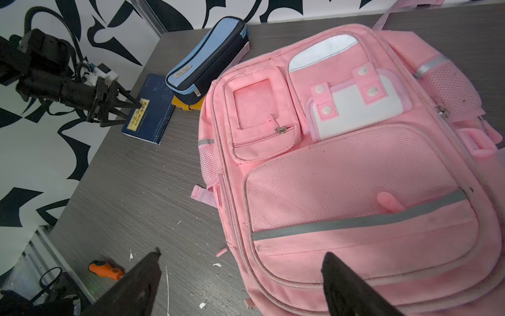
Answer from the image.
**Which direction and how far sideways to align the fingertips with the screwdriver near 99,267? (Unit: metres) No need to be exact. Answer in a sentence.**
The lateral offset of the screwdriver near 99,267 from the gripper fingertips is 0.30 m left.

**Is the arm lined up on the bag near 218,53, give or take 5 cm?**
no

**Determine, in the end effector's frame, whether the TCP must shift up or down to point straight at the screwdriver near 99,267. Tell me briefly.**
Move the gripper down.

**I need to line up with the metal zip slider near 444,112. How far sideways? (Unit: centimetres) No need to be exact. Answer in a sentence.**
The lateral offset of the metal zip slider near 444,112 from the gripper fingertips is 23 cm right.

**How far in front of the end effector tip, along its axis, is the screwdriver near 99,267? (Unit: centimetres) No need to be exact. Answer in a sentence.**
Measured along the approach axis, the fingertips are short of the screwdriver near 99,267 by 17 cm.

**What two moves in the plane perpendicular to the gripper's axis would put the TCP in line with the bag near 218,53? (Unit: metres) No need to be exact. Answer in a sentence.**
It's 0.05 m left and 0.11 m up in the gripper's frame.

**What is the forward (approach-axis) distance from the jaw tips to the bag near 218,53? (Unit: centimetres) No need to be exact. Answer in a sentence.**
Measured along the approach axis, the fingertips are short of the bag near 218,53 by 40 cm.

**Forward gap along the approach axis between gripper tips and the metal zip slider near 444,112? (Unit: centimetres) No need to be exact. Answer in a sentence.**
The approach-axis offset between the TCP and the metal zip slider near 444,112 is 13 cm.

